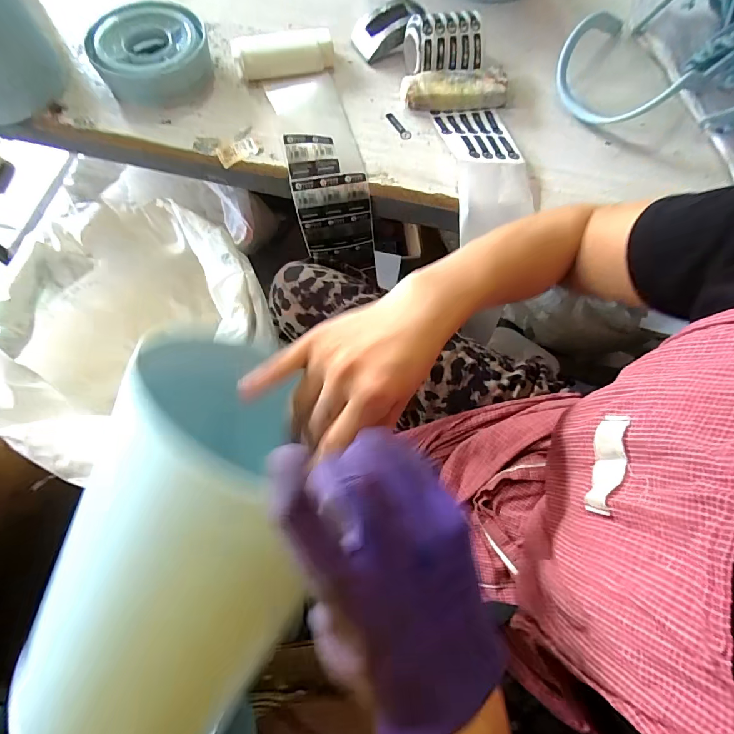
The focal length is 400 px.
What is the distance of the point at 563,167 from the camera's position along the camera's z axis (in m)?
0.537

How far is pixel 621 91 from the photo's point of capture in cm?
58.5

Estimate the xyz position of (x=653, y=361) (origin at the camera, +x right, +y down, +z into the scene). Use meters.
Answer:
(0.186, -0.004, 0.259)

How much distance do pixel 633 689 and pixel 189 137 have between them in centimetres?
68.6

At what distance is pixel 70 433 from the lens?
480 mm

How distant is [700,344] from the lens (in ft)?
0.771

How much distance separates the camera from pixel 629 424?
0.238m

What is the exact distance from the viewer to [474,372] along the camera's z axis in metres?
0.508

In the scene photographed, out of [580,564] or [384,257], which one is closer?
[580,564]

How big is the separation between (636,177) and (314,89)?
461mm

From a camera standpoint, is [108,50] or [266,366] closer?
[266,366]

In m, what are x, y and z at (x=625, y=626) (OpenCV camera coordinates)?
(0.125, 0.126, 0.196)

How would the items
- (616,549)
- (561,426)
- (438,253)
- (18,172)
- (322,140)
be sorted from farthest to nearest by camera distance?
1. (18,172)
2. (438,253)
3. (322,140)
4. (561,426)
5. (616,549)

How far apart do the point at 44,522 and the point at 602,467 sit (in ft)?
2.910

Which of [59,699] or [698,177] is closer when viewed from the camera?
[59,699]

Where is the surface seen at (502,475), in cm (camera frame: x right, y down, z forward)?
(14.4, 11.5, 42.7)

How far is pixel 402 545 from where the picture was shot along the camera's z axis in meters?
0.172

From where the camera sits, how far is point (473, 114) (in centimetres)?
56.5

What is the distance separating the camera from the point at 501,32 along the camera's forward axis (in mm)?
662

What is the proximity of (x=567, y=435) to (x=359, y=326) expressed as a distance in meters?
0.183

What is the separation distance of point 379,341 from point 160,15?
627 millimetres

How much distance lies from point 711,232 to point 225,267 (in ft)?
1.720

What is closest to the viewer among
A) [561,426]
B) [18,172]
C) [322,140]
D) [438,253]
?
[561,426]
